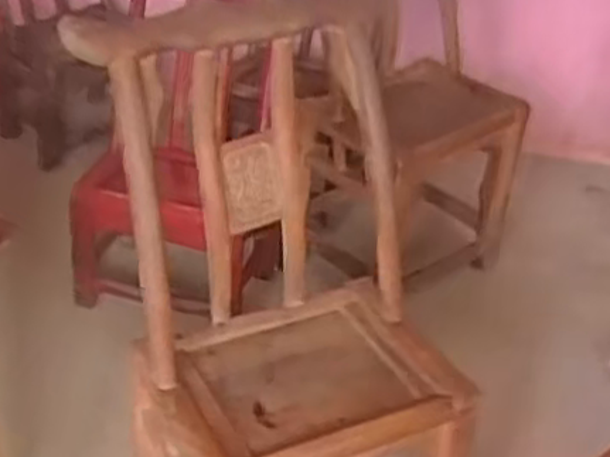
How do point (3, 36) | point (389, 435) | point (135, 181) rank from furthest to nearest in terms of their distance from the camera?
1. point (3, 36)
2. point (389, 435)
3. point (135, 181)

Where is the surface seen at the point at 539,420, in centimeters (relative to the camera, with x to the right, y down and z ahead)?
(48.7, 40.0, 197.2)

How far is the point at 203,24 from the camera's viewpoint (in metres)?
1.22

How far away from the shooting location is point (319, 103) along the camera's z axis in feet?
6.62

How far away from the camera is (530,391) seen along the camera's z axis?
80.17 inches

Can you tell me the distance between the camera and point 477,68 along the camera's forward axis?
8.249 feet

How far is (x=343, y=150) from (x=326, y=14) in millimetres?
608

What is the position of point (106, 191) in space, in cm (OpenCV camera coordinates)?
(-37.6, -7.0, 179.6)

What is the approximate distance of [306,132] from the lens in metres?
2.01

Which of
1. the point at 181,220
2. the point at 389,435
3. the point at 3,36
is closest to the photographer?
the point at 389,435

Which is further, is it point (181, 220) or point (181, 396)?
point (181, 220)

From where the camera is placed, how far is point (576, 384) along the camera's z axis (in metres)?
2.05

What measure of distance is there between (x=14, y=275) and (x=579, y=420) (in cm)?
120.8

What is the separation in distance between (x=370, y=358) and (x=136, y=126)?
488mm

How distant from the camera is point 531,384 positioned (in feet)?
6.72

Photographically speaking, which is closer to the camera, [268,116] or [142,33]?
[142,33]

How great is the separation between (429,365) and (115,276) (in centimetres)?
90.1

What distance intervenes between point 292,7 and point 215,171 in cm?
24.1

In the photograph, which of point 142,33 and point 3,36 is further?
point 3,36

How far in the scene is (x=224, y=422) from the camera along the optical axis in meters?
1.24

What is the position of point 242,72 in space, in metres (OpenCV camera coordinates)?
(-0.148, -0.367, 2.279)

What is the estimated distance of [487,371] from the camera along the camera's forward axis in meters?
2.05

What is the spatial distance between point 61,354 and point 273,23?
98.0cm
